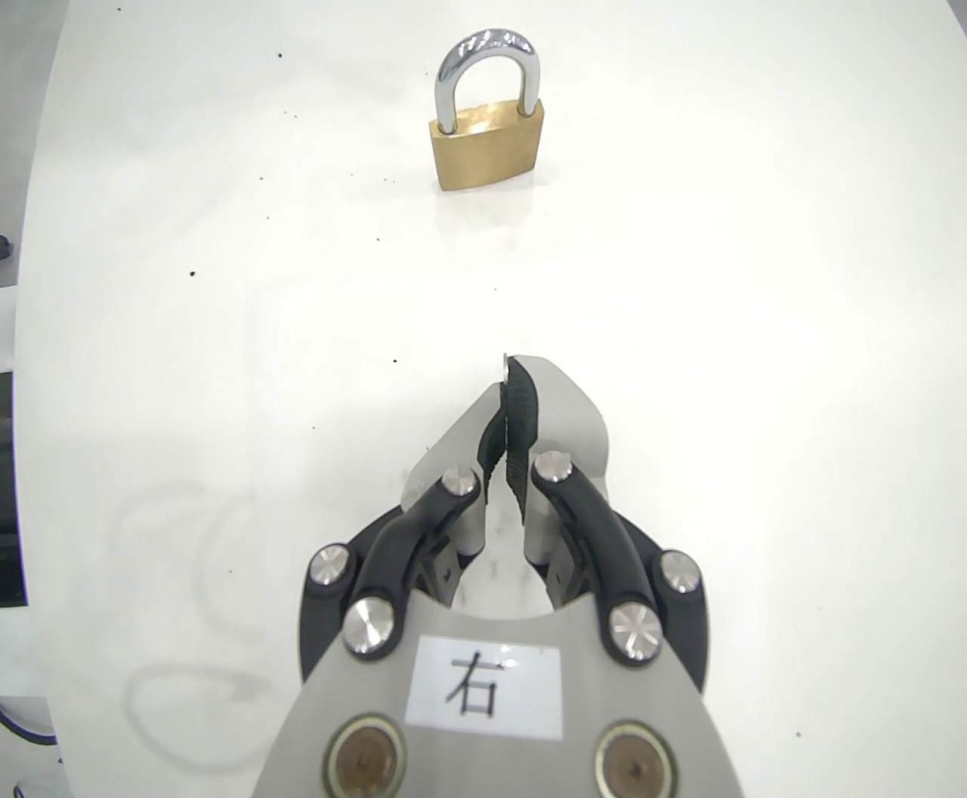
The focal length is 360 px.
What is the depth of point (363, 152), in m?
0.165
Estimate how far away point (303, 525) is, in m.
0.140
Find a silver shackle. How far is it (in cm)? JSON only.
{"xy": [488, 42], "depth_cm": 10.6}
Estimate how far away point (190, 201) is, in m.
0.161
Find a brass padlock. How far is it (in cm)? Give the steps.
Pixel: (481, 145)
Edges: (478, 31), (492, 182)
Apparent size = √((492 - 478)² + (182 - 31)²) = 152 px
Actual size ≈ 5.8 cm
Distance = focal length × actual size / apparent size = 360 × 5.8 / 152 = 13.7 cm
